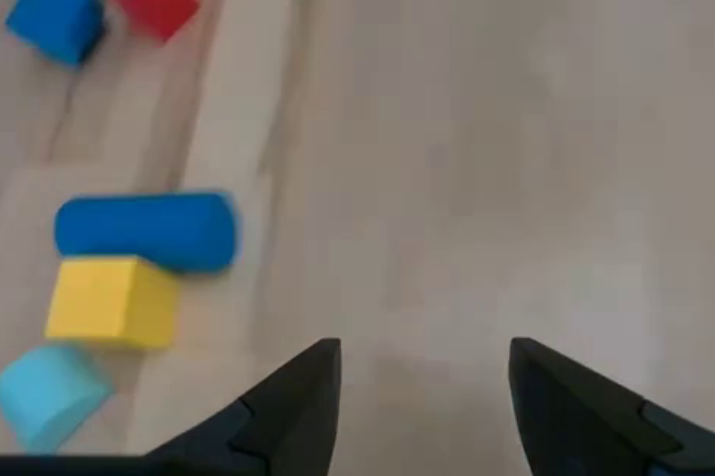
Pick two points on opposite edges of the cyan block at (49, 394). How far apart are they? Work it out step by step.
True span ≈ 3.4 cm
Edges: (16, 361), (81, 426)
Apparent span = √((81 − 16)² + (426 − 361)²) = 92 px
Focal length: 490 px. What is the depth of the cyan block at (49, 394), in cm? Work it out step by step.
Distance from the camera = focal length × true span / apparent span = 490 × 3.4 / 92 = 18.1 cm
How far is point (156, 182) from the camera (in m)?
0.216
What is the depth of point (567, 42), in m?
0.202
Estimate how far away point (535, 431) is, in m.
0.091
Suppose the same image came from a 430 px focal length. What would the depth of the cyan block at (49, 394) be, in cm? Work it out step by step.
Distance from the camera = focal length × true span / apparent span = 430 × 3.4 / 92 = 15.9 cm
